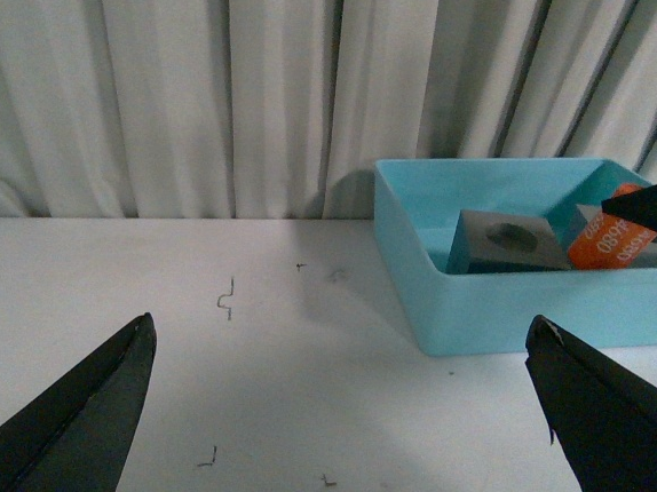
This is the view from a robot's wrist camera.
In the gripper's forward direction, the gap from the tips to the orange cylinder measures 25.9 centimeters.
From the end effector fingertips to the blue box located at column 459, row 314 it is 33.1 centimeters.
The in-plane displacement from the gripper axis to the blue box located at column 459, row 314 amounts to 13.9 centimeters to the right and 19.7 centimeters down.
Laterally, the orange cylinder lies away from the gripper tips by 27.3 centimeters to the right.
